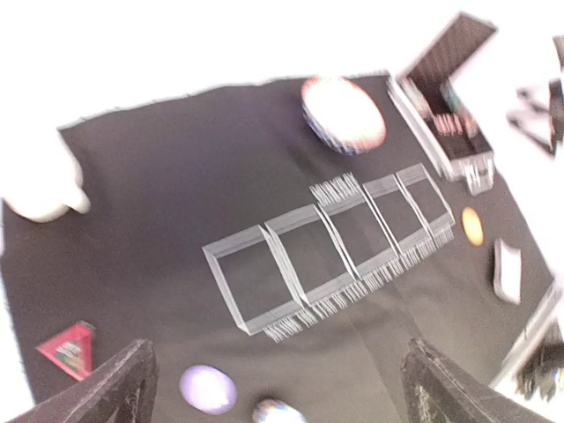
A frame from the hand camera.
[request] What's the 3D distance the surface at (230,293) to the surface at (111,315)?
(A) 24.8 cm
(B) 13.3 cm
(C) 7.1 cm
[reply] (B) 13.3 cm
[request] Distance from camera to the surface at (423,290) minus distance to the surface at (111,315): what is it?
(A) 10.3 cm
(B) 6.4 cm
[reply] (A) 10.3 cm
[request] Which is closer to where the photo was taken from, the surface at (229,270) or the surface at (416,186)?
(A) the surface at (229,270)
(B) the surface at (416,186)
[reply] (A) the surface at (229,270)
